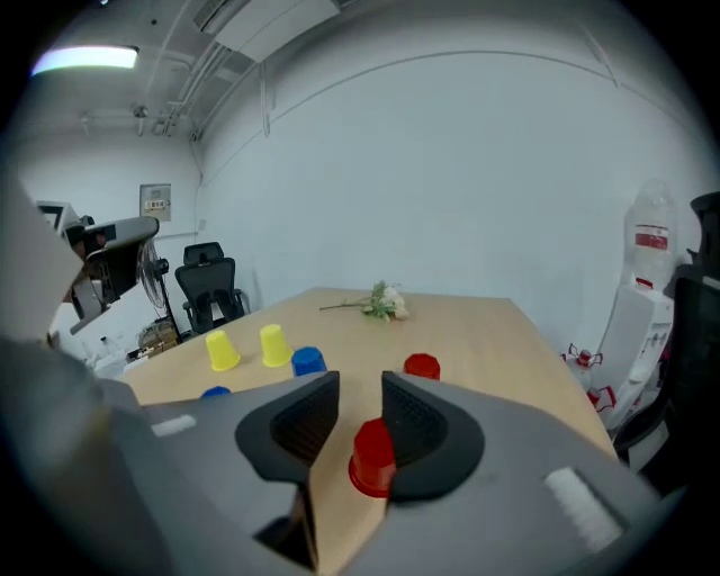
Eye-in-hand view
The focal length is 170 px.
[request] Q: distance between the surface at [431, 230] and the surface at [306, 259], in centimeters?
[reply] 81.7 centimeters
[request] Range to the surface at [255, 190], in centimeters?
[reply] 124.0 centimeters
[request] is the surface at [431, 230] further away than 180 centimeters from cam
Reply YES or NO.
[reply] NO
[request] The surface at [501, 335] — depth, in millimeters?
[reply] 361 millimeters
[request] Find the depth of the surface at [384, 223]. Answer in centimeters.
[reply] 85.4 centimeters
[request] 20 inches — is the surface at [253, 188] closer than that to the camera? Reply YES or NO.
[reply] NO
